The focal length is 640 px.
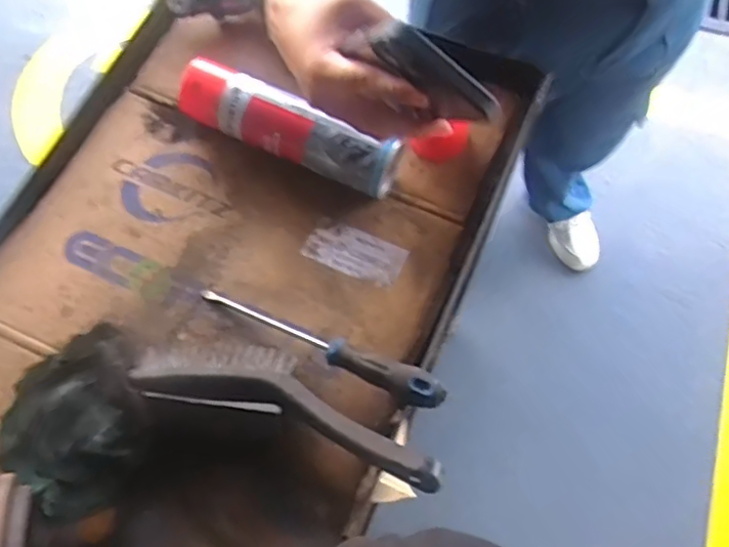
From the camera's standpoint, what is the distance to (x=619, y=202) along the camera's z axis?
150.2 cm

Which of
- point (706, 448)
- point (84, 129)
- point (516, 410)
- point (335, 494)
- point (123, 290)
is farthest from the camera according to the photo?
point (516, 410)

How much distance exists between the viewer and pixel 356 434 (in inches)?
21.06

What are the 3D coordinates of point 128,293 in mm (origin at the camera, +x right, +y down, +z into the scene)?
(-237, 20, 637)

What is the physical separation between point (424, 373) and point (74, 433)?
32.3 centimetres

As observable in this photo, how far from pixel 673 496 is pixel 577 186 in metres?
0.73

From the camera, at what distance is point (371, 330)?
621 millimetres

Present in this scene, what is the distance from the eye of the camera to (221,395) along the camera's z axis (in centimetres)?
56.0

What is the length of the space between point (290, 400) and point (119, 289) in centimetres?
22.1

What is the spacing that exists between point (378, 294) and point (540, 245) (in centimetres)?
97.1

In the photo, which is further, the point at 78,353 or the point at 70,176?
the point at 70,176

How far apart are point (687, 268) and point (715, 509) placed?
52.5 centimetres

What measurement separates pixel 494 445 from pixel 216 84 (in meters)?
1.23

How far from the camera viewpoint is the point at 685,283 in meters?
1.43

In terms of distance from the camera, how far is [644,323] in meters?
1.46

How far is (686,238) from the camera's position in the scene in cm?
148.3

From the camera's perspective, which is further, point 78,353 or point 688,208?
point 688,208

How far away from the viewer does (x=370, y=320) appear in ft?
2.05

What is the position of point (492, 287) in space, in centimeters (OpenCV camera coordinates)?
(31.6, 3.4, 156.3)

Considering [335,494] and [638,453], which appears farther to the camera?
[638,453]

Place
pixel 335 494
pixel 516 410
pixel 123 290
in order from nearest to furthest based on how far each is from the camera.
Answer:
pixel 335 494 → pixel 123 290 → pixel 516 410

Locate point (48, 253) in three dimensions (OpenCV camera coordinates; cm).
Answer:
(-32.2, -2.0, 64.7)

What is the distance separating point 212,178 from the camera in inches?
26.89
